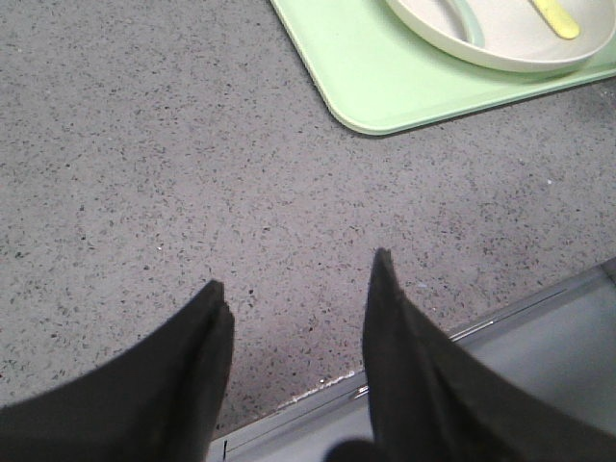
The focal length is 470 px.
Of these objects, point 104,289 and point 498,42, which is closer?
point 104,289

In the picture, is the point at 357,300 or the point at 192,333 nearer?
the point at 192,333

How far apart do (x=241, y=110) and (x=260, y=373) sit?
181mm

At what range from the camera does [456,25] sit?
414 mm

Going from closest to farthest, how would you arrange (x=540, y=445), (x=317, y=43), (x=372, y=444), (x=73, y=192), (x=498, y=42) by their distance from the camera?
1. (x=540, y=445)
2. (x=372, y=444)
3. (x=73, y=192)
4. (x=317, y=43)
5. (x=498, y=42)

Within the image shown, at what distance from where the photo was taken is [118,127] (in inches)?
12.30

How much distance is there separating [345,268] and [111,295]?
133 mm

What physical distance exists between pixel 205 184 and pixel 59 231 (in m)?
0.087

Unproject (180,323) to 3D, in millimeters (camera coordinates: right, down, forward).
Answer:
(-26, 23, 95)

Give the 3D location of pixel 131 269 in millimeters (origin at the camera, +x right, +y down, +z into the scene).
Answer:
(-100, 34, 266)

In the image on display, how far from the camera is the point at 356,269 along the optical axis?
0.287 meters

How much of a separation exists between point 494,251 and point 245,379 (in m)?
0.176

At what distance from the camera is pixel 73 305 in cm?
25.1

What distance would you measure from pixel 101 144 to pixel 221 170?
0.254 feet

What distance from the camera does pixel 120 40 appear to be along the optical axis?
351mm

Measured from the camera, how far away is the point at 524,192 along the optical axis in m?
0.338

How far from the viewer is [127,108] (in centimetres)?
32.1

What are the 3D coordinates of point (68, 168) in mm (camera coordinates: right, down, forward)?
(-147, -25, 292)

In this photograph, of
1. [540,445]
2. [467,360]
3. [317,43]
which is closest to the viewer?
[540,445]

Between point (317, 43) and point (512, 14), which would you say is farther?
point (512, 14)

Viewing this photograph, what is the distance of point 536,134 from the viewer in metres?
0.368

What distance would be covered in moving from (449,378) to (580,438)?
0.020 metres

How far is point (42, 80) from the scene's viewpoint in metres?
0.322
